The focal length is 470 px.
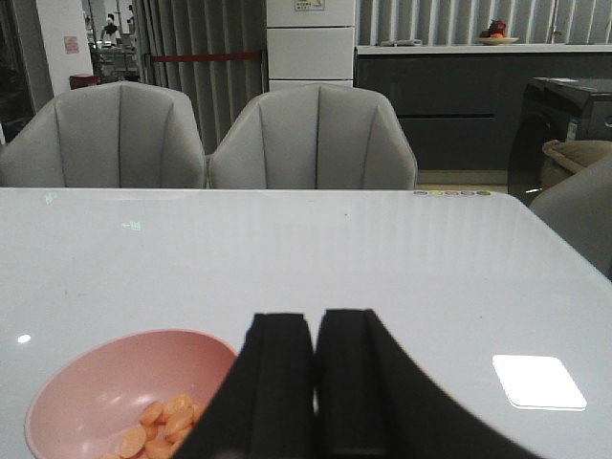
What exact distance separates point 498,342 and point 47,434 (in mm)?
376

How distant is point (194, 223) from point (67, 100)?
671 mm

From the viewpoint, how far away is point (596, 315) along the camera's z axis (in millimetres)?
490

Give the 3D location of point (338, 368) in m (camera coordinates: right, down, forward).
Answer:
(0.007, 0.031, 0.098)

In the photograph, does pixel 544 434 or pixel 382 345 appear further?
pixel 544 434

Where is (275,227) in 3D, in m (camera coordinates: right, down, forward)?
(-0.042, 0.013, 0.722)

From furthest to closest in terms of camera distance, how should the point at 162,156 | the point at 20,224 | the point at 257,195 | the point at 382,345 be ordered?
1. the point at 162,156
2. the point at 257,195
3. the point at 20,224
4. the point at 382,345

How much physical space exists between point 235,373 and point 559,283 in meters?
0.558

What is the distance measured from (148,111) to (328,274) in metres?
0.803

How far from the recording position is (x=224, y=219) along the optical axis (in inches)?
29.72

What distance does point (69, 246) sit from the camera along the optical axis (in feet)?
2.171

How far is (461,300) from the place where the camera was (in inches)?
20.41

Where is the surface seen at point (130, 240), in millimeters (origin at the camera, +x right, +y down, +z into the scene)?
(-249, 32, 681)

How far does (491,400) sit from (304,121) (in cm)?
89.6

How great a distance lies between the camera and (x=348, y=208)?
0.790 m

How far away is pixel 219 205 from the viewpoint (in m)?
0.819

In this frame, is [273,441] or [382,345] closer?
[273,441]

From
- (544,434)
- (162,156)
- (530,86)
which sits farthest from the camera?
(530,86)

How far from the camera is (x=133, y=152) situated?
1195 millimetres

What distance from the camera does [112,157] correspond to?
47.55 inches

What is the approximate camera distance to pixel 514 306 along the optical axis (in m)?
0.507

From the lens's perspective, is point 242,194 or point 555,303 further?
point 242,194

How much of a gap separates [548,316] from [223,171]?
77.2 centimetres
